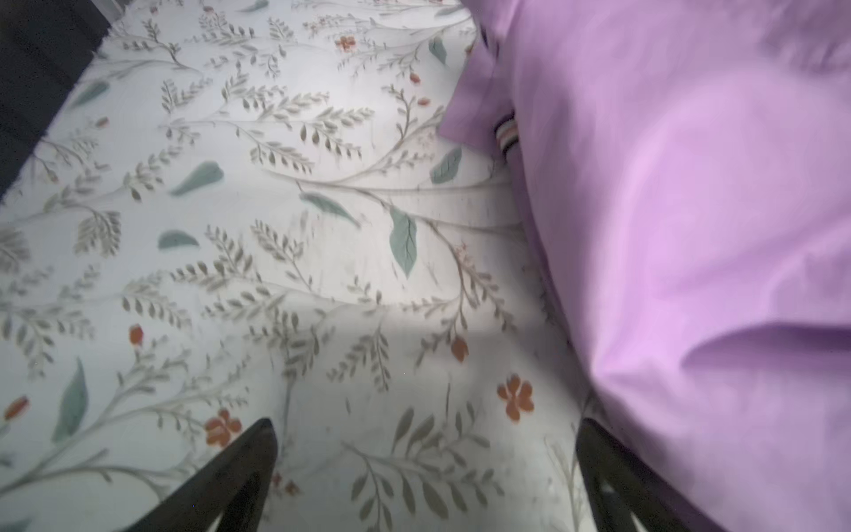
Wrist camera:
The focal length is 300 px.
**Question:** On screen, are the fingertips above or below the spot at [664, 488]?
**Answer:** above

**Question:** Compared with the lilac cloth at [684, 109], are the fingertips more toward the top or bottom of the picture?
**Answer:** bottom

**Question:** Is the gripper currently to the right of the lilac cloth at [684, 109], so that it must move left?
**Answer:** nope

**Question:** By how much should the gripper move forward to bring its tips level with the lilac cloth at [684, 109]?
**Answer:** around 1.5 centimeters

